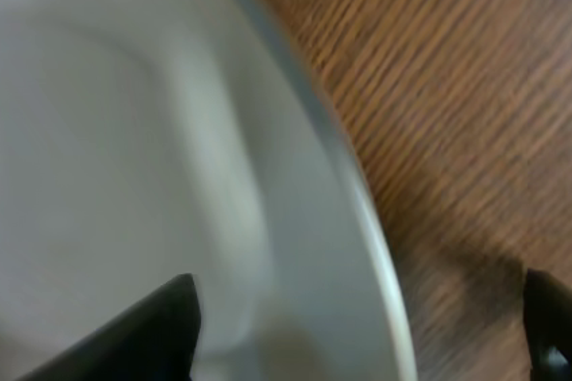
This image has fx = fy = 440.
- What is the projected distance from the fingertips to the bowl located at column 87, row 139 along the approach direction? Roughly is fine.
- 26 mm
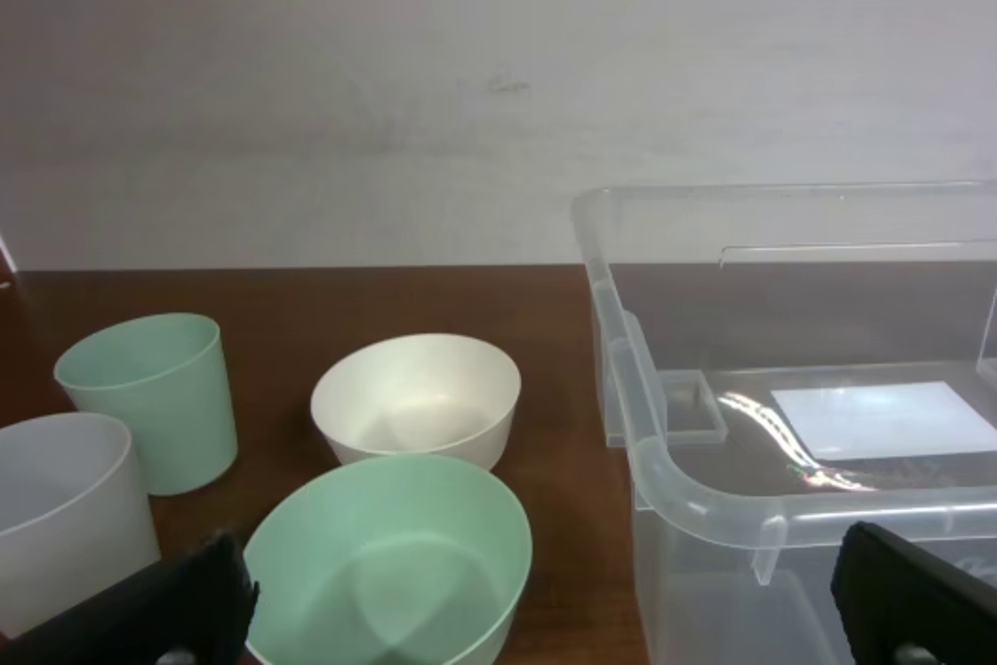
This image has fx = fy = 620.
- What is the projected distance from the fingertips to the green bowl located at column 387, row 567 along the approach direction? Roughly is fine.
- 149 mm
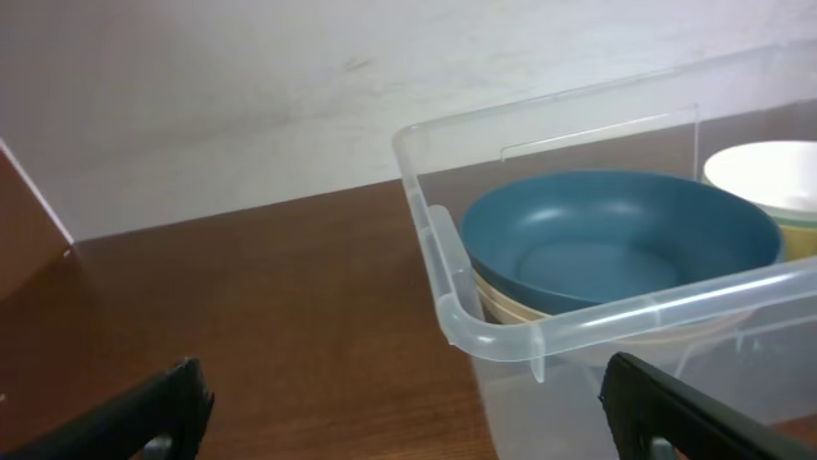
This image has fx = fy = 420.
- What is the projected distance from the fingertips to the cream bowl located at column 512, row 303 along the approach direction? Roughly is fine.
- 141 mm
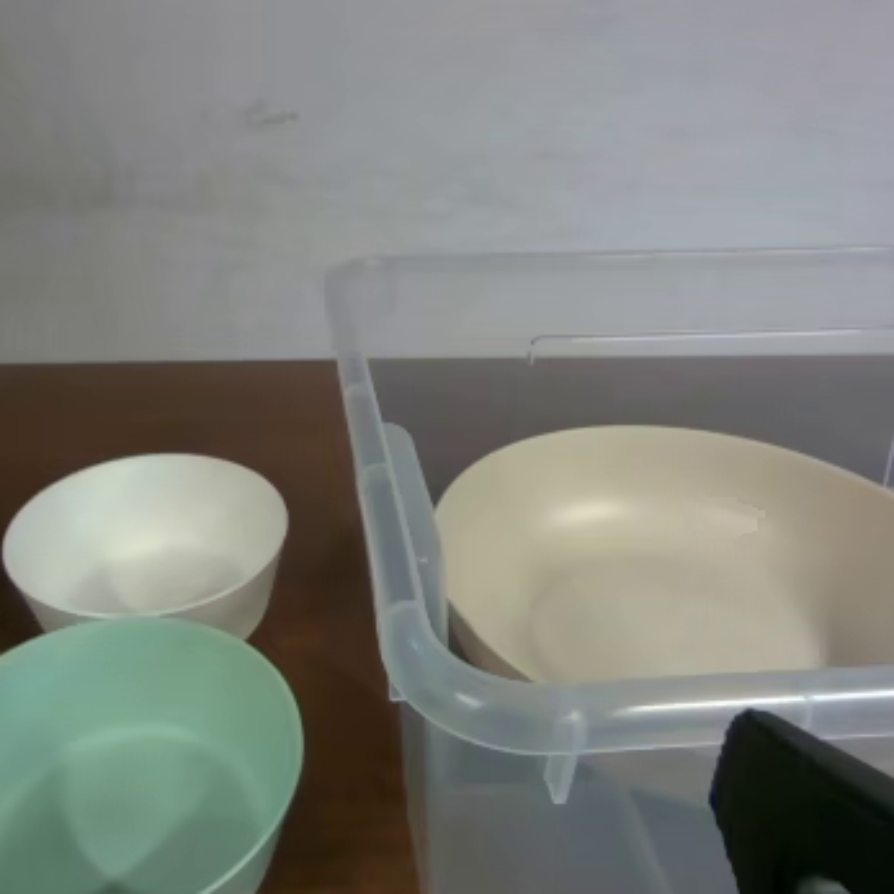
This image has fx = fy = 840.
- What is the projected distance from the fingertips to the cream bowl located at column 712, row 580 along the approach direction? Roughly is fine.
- 248 mm
